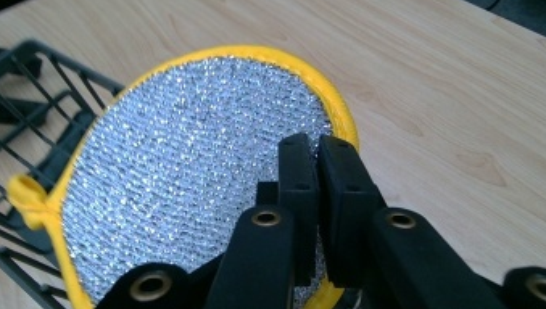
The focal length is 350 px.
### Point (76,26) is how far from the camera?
around 15.1 inches

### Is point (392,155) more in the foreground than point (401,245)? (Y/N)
N

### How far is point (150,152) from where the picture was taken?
around 5.9 inches

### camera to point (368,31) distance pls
around 13.6 inches

